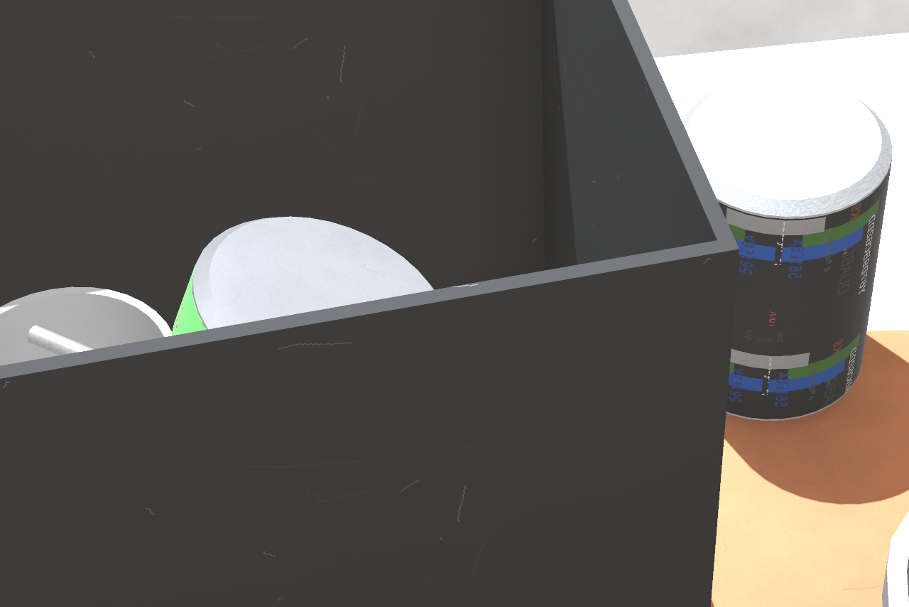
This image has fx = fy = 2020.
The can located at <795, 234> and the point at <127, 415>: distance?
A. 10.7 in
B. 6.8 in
A
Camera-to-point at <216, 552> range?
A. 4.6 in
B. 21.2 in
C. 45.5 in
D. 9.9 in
B
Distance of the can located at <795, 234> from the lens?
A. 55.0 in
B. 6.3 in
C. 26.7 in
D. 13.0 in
C
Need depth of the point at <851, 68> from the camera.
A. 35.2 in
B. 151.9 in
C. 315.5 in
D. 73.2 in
A
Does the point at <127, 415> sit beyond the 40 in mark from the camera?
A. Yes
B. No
B
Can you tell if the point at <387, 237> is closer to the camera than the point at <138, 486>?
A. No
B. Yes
A
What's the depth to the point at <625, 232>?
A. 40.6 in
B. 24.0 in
B
